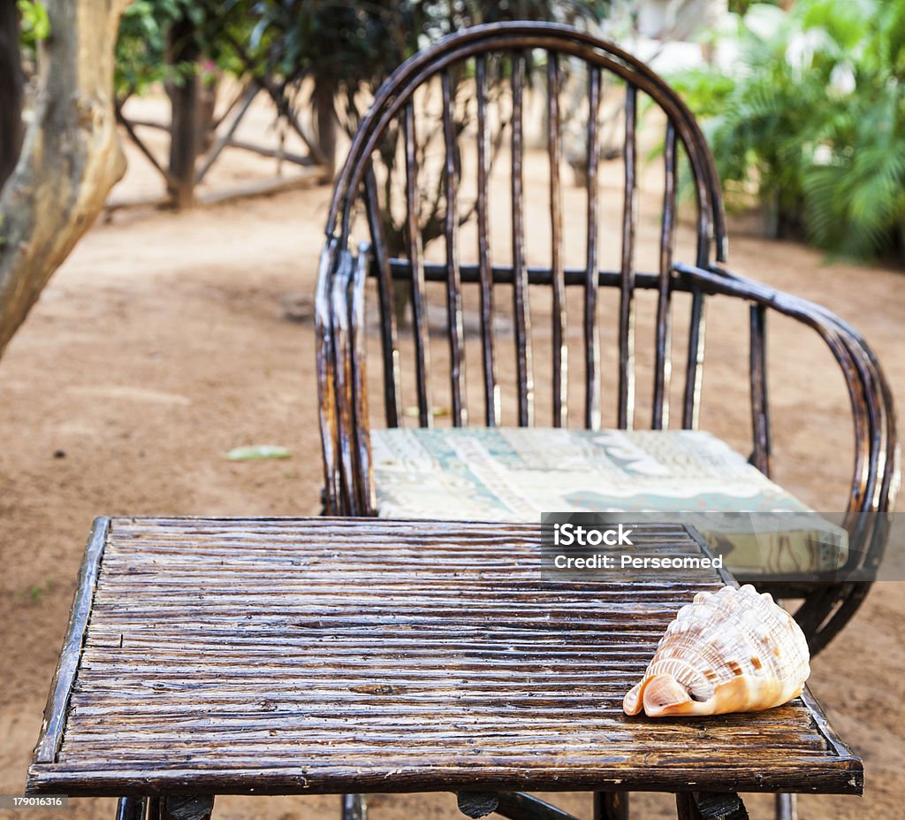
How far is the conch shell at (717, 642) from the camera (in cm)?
90.5
